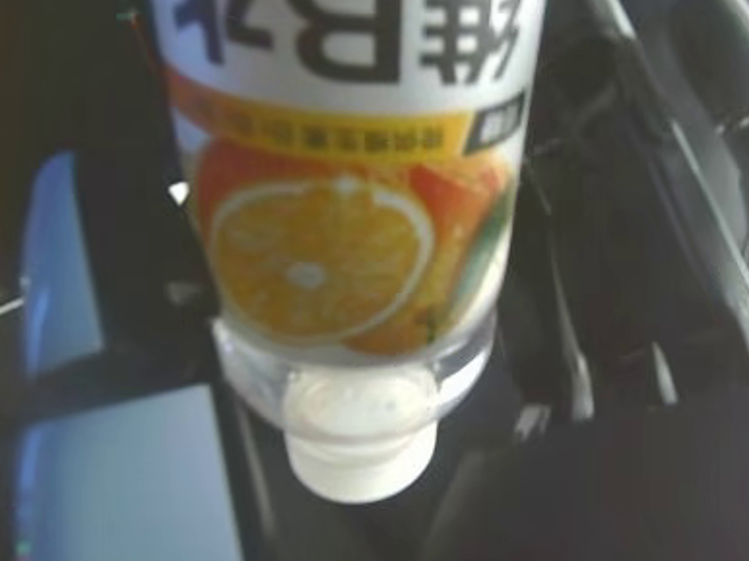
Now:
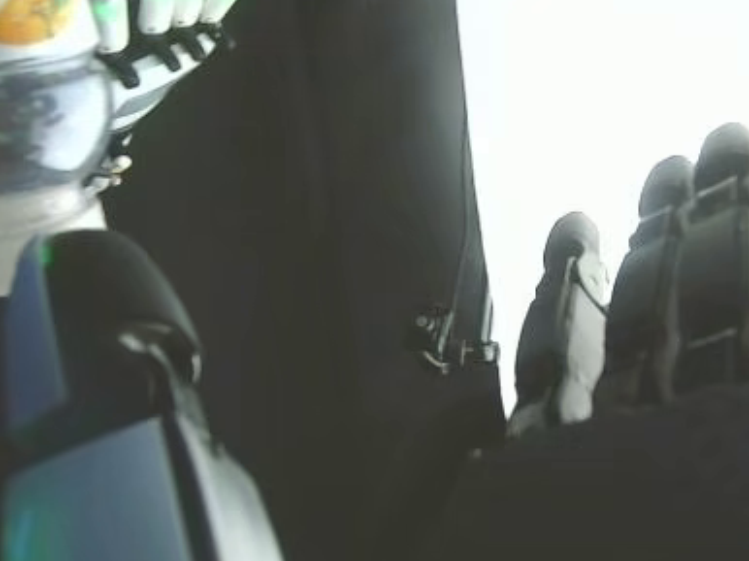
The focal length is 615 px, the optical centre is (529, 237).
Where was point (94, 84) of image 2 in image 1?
moved
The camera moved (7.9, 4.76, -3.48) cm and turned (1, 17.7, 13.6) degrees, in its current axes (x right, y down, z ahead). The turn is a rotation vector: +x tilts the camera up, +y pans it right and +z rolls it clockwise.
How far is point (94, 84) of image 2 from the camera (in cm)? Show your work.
Same point in image 1: it moved, so can't triangulate
Depth: about 15.3 cm
